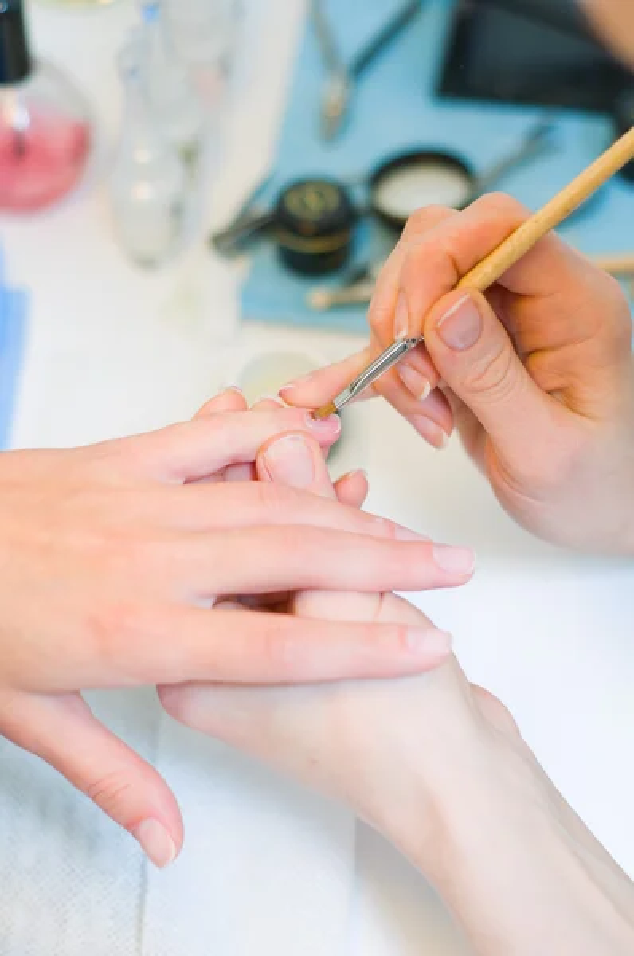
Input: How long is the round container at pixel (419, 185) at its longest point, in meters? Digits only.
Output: 0.047
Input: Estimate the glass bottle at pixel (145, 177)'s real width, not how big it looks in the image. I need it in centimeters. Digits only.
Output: 3.3
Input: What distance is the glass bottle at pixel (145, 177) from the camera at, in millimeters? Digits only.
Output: 693
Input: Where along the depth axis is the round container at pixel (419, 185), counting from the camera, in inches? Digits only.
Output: 28.0
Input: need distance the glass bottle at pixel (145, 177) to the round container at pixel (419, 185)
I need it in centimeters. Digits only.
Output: 12.1
